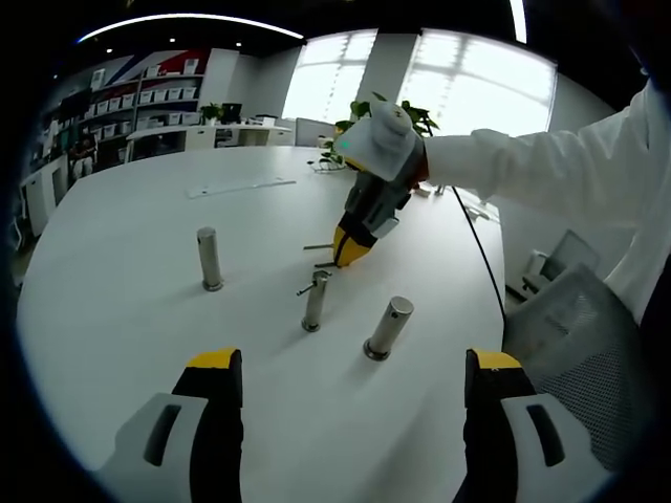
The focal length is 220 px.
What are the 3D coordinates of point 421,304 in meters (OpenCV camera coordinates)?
(0.095, 0.062, 0.275)

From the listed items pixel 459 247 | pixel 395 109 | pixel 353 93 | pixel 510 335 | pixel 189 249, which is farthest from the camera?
pixel 353 93

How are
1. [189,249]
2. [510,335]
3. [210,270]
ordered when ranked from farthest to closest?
[510,335]
[189,249]
[210,270]

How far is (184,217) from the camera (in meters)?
0.29

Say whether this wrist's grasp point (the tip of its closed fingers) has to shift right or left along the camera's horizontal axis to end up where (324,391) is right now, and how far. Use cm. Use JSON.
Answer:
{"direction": "left", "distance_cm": 2.3}

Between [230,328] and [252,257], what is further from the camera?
[252,257]

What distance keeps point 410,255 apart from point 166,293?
14.45 inches

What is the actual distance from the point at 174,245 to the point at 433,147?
0.35m

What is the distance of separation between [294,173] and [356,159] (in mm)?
501

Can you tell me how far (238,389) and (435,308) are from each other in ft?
0.84

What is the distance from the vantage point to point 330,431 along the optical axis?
124 mm

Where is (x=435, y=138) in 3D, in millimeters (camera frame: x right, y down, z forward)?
(98, -134, 213)

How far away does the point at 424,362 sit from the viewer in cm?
19.8

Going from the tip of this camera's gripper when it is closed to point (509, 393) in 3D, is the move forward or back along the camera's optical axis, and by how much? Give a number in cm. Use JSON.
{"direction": "back", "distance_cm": 5.7}

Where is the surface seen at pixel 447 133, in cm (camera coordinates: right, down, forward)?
(108.1, -136.7, 201.7)

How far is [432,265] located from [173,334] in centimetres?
38.3

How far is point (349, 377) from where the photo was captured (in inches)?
6.63

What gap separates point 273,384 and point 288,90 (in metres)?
4.61

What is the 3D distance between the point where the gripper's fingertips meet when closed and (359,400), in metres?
0.07

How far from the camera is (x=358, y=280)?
28.5 cm

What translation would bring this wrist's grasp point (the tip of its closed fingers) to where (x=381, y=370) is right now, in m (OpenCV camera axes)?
(0.025, 0.044, 0.065)

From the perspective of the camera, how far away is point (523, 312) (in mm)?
263

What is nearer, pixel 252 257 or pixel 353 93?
pixel 252 257

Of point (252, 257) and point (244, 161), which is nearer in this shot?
point (252, 257)

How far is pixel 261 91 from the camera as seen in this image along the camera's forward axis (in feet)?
11.90

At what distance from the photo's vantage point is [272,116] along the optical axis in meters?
3.27

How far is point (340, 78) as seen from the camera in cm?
258.5
